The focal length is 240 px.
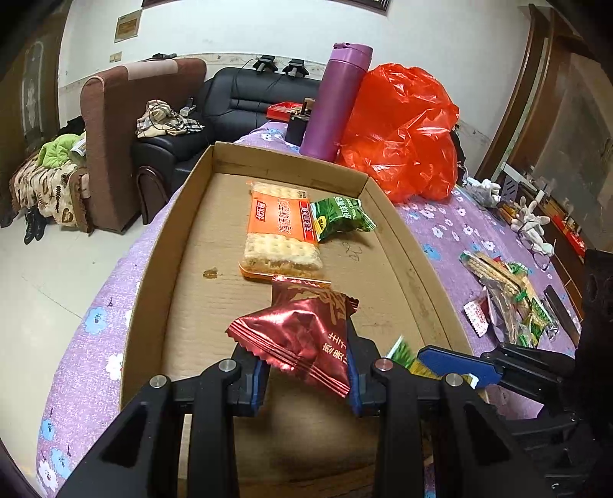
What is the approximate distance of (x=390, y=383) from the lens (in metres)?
0.07

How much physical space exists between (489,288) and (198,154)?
1.28 m

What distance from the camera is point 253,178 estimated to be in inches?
10.56

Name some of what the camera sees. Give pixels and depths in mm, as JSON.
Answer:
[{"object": "cardboard tray", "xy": [153, 268], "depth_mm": 115}, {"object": "orange cracker pack", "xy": [282, 234], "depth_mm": 174}, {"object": "small brown stain", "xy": [211, 273], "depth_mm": 160}, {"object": "small green snack bag", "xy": [339, 217], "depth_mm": 208}, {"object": "dark red foil snack packet", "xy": [297, 337], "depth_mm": 85}]

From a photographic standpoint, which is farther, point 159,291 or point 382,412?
point 159,291

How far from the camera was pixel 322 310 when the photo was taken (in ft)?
0.31

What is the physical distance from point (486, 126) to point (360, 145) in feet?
6.38

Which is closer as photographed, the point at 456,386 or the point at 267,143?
the point at 456,386

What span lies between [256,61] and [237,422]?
1.81 m

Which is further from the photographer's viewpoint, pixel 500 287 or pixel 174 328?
pixel 500 287

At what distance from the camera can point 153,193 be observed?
104.8cm

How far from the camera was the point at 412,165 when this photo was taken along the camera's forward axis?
1.008ft

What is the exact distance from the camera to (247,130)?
125.5 cm

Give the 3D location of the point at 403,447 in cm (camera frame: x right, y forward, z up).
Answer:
(2.5, 4.2, -4.9)

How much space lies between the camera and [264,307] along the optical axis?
15.4 centimetres

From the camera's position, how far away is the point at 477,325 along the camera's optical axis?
192 mm

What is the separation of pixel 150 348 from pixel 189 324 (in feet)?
0.11

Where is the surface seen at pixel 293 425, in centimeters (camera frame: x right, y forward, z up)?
(-0.7, 10.5, -9.2)
